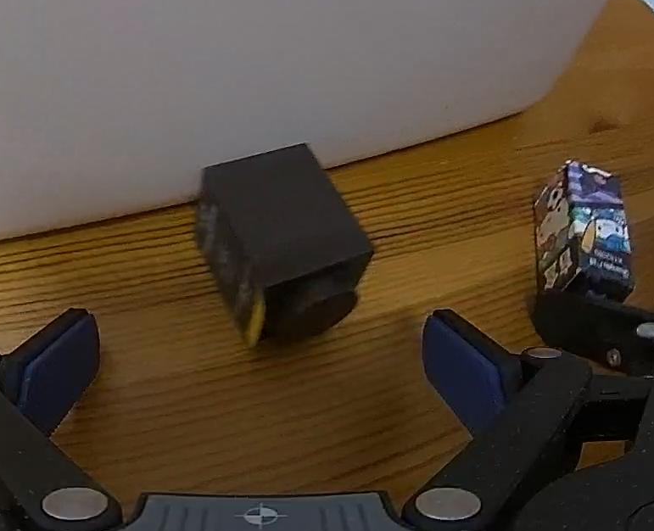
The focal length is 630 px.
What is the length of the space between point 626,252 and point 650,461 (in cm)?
13.4

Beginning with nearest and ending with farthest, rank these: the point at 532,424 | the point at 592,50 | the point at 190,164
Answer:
1. the point at 532,424
2. the point at 190,164
3. the point at 592,50

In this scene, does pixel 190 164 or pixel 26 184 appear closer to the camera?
pixel 26 184

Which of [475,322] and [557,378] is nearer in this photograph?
[557,378]

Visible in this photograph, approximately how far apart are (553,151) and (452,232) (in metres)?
0.076

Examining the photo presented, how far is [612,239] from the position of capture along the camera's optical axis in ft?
0.626

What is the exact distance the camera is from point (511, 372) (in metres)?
0.110

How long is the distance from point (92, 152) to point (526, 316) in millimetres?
142

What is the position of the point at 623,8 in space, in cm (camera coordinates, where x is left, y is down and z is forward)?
(-20.2, -16.2, 36.4)

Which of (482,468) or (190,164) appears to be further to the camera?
(190,164)

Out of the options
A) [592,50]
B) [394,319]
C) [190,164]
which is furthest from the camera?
[592,50]

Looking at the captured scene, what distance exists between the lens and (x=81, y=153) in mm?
140

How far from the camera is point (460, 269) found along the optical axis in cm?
20.5

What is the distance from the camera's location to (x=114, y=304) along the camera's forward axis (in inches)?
6.62

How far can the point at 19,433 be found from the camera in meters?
0.075

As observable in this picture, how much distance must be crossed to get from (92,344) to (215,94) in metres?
0.065

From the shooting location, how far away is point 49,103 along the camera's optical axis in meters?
0.121

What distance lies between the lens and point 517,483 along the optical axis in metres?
0.071

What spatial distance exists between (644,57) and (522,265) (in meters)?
0.207

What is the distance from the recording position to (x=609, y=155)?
0.859ft

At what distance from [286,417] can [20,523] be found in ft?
0.342

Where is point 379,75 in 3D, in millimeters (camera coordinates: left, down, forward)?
(-15, -52, 168)

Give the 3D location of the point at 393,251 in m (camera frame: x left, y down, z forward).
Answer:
(-0.021, -0.004, 0.202)
